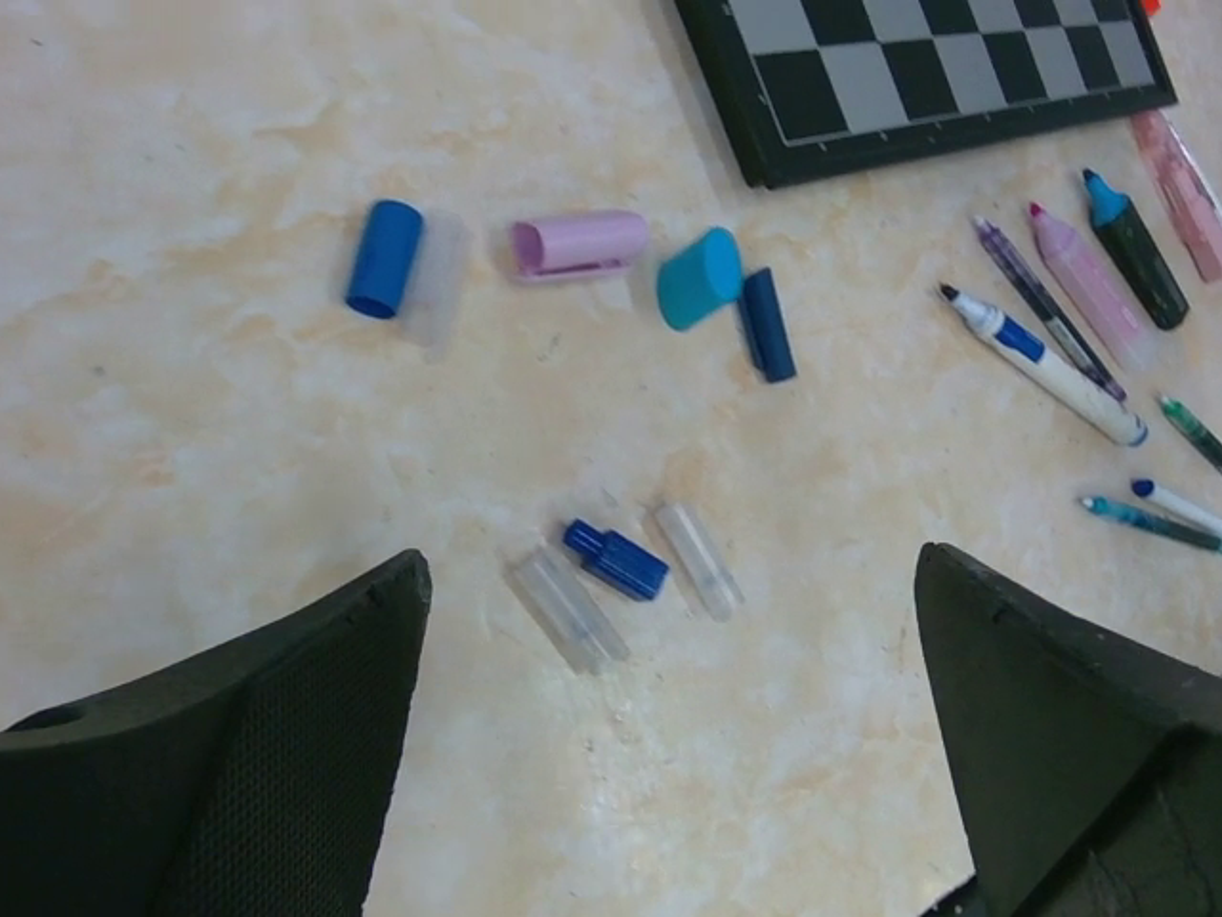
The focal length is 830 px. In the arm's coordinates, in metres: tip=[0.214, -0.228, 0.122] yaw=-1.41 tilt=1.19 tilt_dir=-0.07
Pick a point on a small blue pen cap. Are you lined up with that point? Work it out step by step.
Small blue pen cap: at (615, 558)
Where the gripper would land if it went straight down: (493, 607)
Error right in the image ≈ 0.034 m
Error up in the image ≈ 0.015 m
Image right, in the arm's axes = (cos(yaw), sin(yaw)) = (cos(-1.41), sin(-1.41)) = (0.160, -0.987)
Image up, in the arm's axes = (-sin(yaw), cos(yaw)) = (0.987, 0.160)
Move = error right * image right + error up * image up = 0.034 * (0.160, -0.987) + 0.015 * (0.987, 0.160) = (0.020, -0.031) m
Goal = tip + move = (0.214, -0.228) + (0.020, -0.031) = (0.234, -0.259) m
Length of the move = sqrt(0.020^2 + (-0.031)^2) = 0.037 m
Lined up (within 0.02 m)? 0.037 >= 0.02, so no
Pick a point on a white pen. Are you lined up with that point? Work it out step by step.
White pen: at (993, 325)
Where the gripper would land if it went straight down: (493, 607)
Error right in the image ≈ 0.208 m
Error up in the image ≈ 0.128 m
Image right, in the arm's axes = (cos(yaw), sin(yaw)) = (cos(-1.41), sin(-1.41)) = (0.160, -0.987)
Image up, in the arm's axes = (-sin(yaw), cos(yaw)) = (0.987, 0.160)
Move = error right * image right + error up * image up = 0.208 * (0.160, -0.987) + 0.128 * (0.987, 0.160) = (0.160, -0.185) m
Goal = tip + move = (0.214, -0.228) + (0.160, -0.185) = (0.374, -0.413) m
Length of the move = sqrt(0.160^2 + (-0.185)^2) = 0.245 m
Lined up (within 0.02 m)? 0.245 >= 0.02, so no
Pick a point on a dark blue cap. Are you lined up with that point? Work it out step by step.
Dark blue cap: at (762, 310)
Where the gripper would land if it went straight down: (493, 607)
Error right in the image ≈ 0.088 m
Error up in the image ≈ 0.108 m
Image right, in the arm's axes = (cos(yaw), sin(yaw)) = (cos(-1.41), sin(-1.41)) = (0.160, -0.987)
Image up, in the arm's axes = (-sin(yaw), cos(yaw)) = (0.987, 0.160)
Move = error right * image right + error up * image up = 0.088 * (0.160, -0.987) + 0.108 * (0.987, 0.160) = (0.121, -0.070) m
Goal = tip + move = (0.214, -0.228) + (0.121, -0.070) = (0.335, -0.298) m
Length of the move = sqrt(0.121^2 + (-0.070)^2) = 0.140 m
Lined up (within 0.02 m)? 0.140 >= 0.02, so no
